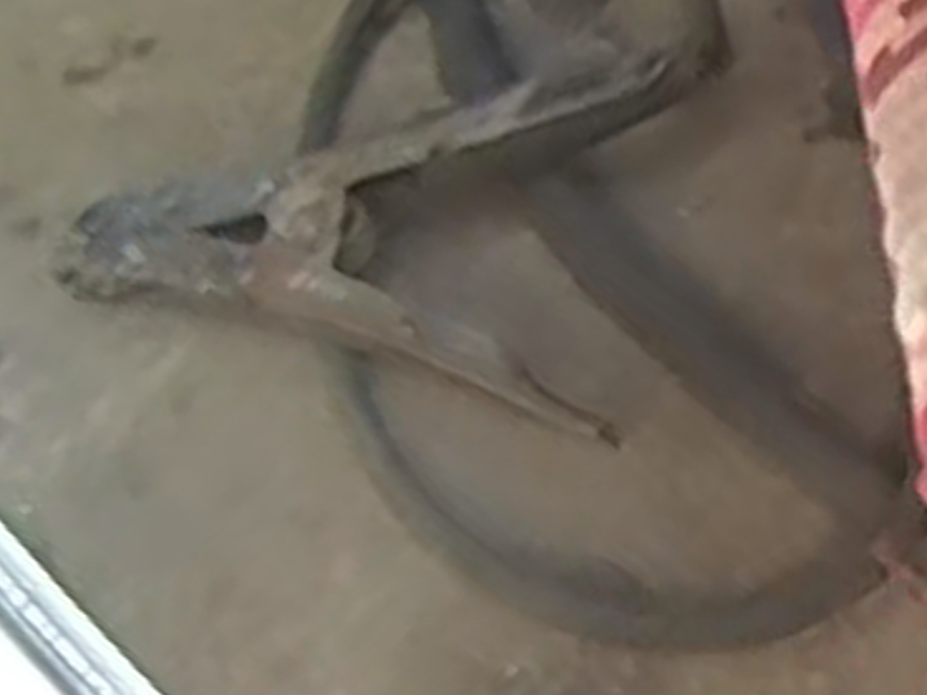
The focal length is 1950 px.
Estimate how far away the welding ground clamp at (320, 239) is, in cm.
54.0
